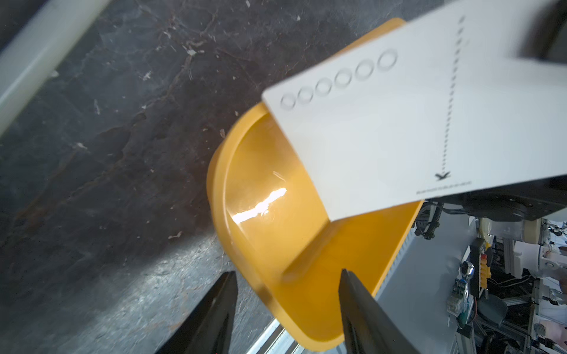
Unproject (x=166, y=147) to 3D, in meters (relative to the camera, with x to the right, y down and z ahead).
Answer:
(-0.077, -0.014, 0.127)

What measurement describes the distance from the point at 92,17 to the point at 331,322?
0.228 meters

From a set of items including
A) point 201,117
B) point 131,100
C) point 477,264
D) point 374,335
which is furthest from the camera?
point 477,264

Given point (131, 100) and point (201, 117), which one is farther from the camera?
point (201, 117)

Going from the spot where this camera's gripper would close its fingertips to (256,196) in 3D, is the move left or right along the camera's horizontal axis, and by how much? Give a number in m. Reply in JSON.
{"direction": "left", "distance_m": 0.025}

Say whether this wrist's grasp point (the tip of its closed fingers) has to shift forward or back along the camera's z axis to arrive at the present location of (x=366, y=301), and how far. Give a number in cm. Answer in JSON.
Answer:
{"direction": "back", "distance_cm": 2.2}

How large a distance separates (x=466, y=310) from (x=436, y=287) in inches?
6.17

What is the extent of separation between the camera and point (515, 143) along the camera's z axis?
0.321 ft

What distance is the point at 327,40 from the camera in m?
0.208

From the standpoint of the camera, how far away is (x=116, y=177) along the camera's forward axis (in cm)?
11.3

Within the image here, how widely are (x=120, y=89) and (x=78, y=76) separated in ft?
0.056

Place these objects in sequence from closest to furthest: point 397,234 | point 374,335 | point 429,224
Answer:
point 374,335
point 397,234
point 429,224

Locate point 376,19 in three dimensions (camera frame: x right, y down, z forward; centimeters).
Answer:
(11.7, -18.5, 25.7)

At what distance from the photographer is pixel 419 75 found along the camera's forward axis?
0.275 ft

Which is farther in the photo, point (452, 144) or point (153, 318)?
point (153, 318)

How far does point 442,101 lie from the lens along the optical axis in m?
0.089

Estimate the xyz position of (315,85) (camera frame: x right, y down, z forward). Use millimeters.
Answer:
(13, -36, 90)

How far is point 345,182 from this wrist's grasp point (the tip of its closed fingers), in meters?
0.059

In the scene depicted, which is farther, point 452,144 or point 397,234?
point 397,234

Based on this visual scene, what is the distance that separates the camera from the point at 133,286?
0.119 meters

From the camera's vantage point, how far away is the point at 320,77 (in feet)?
0.289

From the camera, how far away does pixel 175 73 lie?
12.8cm

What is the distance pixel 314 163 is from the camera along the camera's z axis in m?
0.107

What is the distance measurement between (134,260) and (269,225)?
94 mm

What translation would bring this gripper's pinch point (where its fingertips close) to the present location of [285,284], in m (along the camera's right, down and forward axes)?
(-0.001, 0.043, 0.081)

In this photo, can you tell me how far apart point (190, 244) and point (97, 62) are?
0.113 metres

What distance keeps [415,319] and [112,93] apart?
0.502 meters
